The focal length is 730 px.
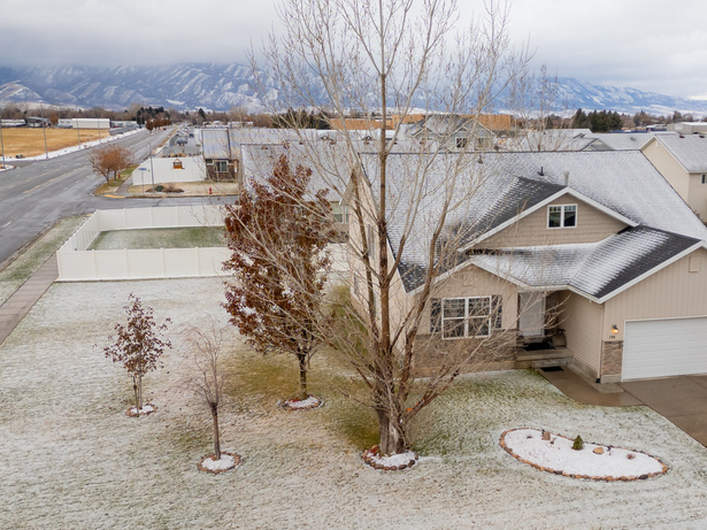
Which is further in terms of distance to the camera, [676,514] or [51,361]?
[51,361]

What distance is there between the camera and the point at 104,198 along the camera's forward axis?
212ft

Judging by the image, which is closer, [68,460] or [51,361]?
[68,460]

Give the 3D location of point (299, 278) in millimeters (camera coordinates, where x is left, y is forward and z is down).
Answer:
(1197, 16773, 325)

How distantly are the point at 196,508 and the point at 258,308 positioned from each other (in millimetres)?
6164

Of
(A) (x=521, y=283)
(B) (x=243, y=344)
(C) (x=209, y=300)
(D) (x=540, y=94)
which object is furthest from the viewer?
(D) (x=540, y=94)

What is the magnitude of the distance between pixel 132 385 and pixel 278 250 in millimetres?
6683

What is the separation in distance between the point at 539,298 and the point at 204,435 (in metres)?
9.38

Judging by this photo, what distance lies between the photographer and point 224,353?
2424cm

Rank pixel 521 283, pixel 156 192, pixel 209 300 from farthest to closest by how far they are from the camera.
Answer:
pixel 156 192 > pixel 209 300 > pixel 521 283

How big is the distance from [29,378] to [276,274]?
8535 mm

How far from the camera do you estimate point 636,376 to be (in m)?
20.7

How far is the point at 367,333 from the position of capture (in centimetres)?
1822

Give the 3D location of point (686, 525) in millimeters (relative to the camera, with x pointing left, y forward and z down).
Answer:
(-6152, 12700, 4824)

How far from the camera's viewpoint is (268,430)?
18069 mm

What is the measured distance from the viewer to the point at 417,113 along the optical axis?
21.2m

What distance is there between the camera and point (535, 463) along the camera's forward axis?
15464 mm

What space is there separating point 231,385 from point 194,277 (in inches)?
634

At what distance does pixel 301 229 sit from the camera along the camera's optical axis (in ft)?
63.6

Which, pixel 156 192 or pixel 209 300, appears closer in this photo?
pixel 209 300

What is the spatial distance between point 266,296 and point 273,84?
581cm

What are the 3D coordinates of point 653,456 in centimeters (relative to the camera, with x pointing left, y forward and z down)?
(-673, 1560, 431)

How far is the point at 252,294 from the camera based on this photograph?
1923cm
